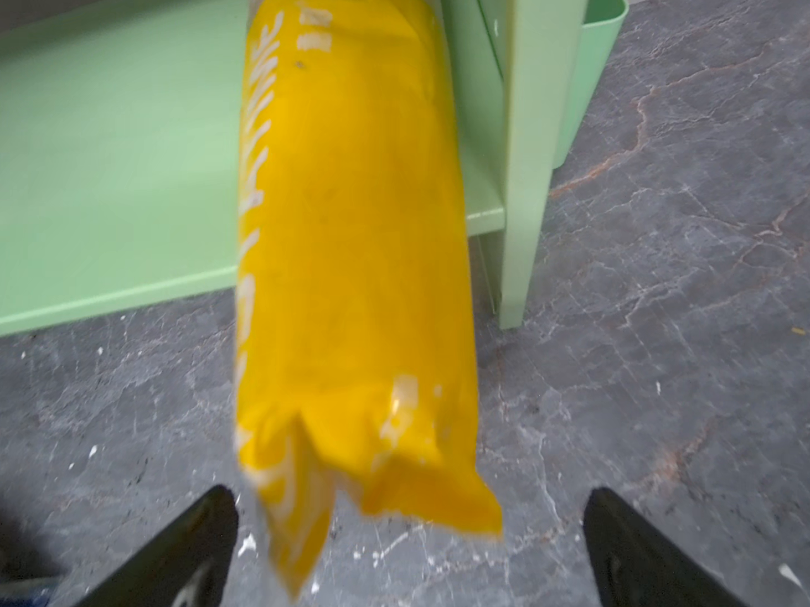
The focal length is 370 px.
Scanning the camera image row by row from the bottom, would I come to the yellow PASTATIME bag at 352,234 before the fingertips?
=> no
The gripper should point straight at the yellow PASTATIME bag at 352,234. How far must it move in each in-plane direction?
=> left 1.1 centimetres; up 6.2 centimetres
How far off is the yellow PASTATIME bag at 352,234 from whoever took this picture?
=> about 7.8 centimetres
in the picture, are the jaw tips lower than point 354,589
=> no
